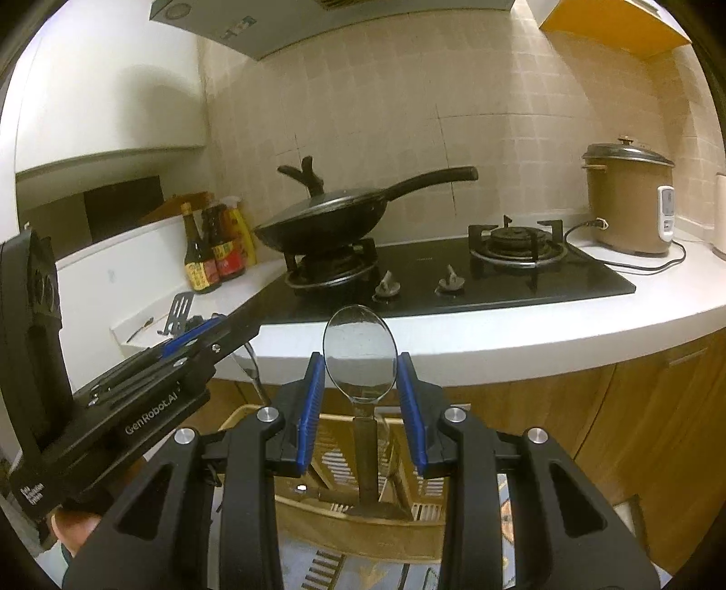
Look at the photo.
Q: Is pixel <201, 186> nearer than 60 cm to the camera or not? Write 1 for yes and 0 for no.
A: 0
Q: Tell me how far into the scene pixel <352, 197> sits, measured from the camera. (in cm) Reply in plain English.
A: Roughly 47.7 cm from the viewpoint.
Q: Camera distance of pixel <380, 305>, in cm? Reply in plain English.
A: 42.1 cm from the camera.
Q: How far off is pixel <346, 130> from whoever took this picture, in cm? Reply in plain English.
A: Around 74.9 cm.
